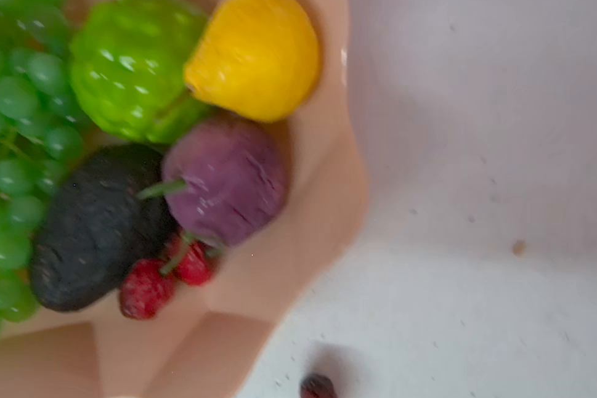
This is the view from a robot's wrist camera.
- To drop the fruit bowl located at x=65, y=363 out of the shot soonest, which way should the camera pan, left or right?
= right
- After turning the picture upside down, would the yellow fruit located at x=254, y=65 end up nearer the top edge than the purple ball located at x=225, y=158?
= no
